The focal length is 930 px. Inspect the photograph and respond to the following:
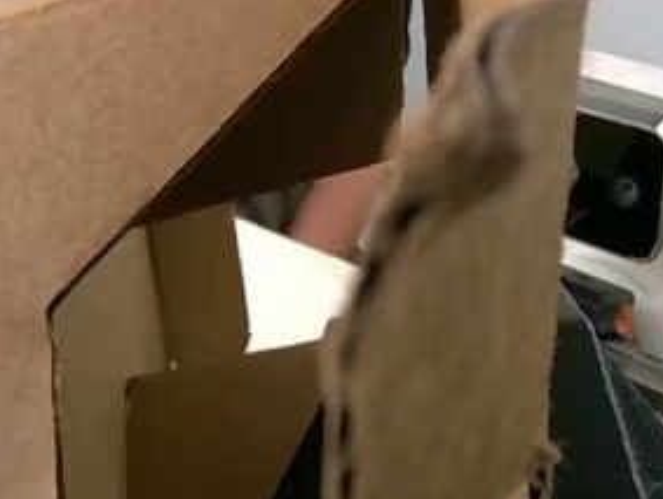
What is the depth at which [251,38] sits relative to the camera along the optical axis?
0.186ft

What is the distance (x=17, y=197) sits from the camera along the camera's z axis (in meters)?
0.057

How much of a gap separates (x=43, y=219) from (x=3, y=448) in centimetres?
1.4

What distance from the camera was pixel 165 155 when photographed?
56mm

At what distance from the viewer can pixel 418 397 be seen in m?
0.061

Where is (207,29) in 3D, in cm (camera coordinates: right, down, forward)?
(-0.8, -1.4, 5.7)

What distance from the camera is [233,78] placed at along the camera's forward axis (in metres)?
0.056

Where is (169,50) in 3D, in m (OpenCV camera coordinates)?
(-0.010, -0.012, 0.057)

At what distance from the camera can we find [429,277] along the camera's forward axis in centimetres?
5.9

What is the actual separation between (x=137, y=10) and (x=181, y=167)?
0.035ft

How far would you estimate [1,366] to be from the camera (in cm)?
5.7

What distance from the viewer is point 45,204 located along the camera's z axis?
0.057m

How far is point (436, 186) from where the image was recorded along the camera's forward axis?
57 millimetres

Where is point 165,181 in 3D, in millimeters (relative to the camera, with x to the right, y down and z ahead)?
(-10, -4, 57)
